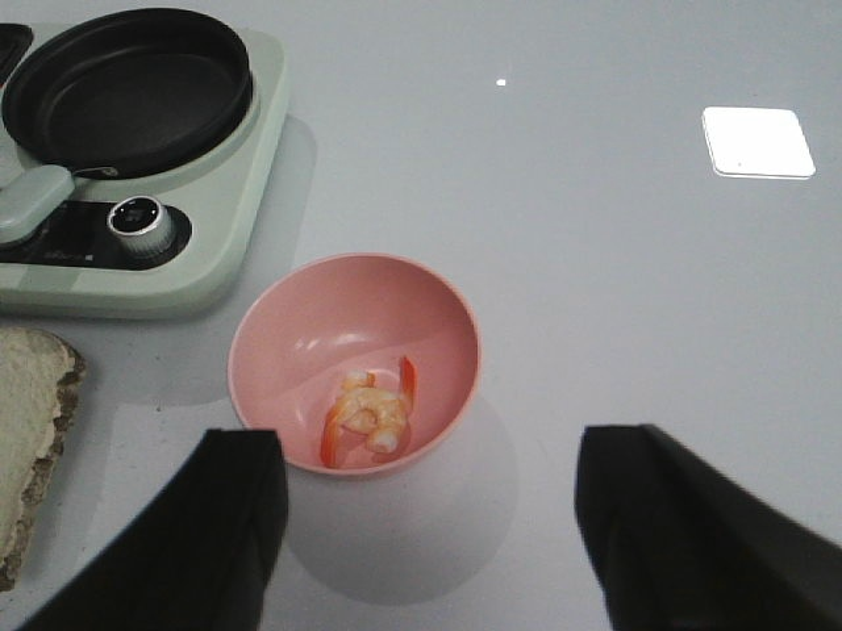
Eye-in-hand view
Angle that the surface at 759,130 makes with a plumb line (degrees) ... 90
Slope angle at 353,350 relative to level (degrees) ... 18
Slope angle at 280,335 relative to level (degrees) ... 62
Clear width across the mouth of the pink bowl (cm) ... 12.5
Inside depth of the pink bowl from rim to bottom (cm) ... 4.7
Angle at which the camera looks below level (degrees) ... 56
